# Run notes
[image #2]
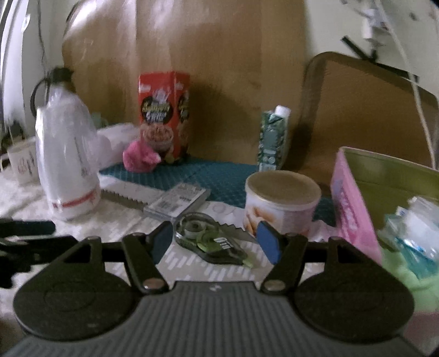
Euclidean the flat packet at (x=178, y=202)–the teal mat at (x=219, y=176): 12 cm
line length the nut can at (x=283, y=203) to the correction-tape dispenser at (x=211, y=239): 8 cm
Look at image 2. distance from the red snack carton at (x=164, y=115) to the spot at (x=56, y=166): 22 cm
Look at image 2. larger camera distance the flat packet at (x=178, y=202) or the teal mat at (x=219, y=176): The teal mat
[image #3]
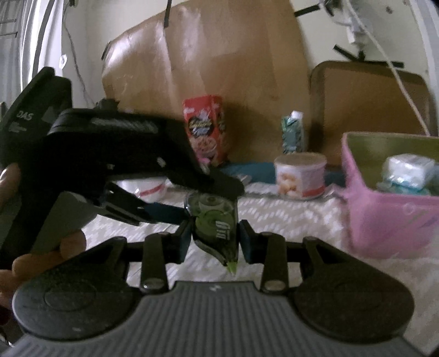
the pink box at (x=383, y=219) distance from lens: 13 cm
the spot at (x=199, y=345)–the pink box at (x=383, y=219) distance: 18 cm
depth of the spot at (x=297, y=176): 28 cm
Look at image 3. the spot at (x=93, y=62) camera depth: 71 cm
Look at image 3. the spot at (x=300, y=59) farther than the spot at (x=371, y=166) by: 8 cm
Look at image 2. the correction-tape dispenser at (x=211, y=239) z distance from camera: 20 cm
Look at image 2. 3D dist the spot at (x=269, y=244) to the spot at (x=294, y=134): 36 cm
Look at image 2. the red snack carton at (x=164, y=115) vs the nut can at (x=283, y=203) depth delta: 19 cm
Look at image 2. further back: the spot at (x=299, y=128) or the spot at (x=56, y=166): The spot at (x=299, y=128)
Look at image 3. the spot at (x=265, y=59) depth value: 47 cm
